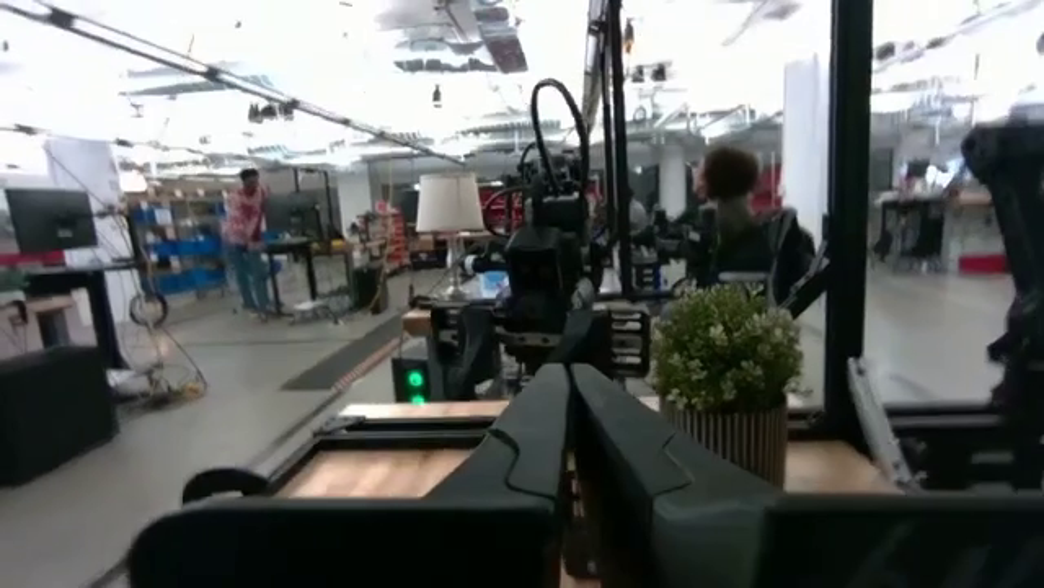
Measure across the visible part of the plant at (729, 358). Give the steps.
Actual size ≈ 13.2 cm
Endpoints: (729, 286), (729, 412)
Apparent size = 412 - 286 = 126 px
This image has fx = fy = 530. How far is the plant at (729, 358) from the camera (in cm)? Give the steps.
Distance from the camera = focal length × actual size / apparent size = 530 × 13.2 / 126 = 55.5 cm
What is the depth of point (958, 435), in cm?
66.9
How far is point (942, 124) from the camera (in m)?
4.65
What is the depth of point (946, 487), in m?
0.67
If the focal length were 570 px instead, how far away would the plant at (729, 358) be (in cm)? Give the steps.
Distance from the camera = focal length × actual size / apparent size = 570 × 13.2 / 126 = 59.7 cm
